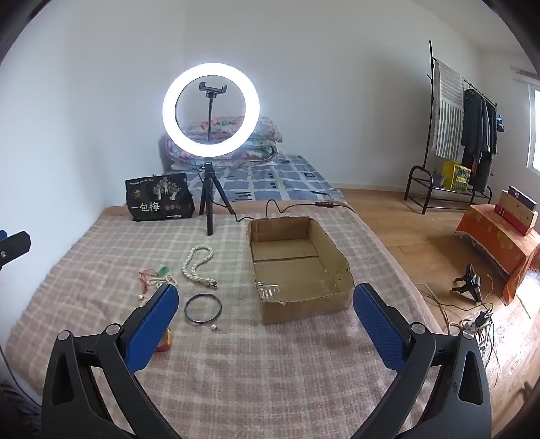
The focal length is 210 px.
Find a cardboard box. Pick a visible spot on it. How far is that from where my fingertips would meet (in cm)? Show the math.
Where the fingertips would meet: at (267, 281), depth ≈ 12.9 cm
Cardboard box: at (302, 275), depth ≈ 42.0 cm
Forward = object depth − fingertip depth = 42.0 − 12.9 = 29.1 cm
Right of the fingertips ≈ 7.6 cm
Down from the fingertips ≈ 6.9 cm
Total distance = √(forward² + right² + down²) = √(29.1² + 7.6² + 6.9²) = 30.9 cm
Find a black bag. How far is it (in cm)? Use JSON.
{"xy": [156, 197], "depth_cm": 60.2}
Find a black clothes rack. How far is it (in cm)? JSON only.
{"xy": [424, 182], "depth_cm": 149.7}
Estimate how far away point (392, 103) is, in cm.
145.1
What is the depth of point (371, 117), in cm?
154.0
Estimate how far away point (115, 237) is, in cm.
52.5
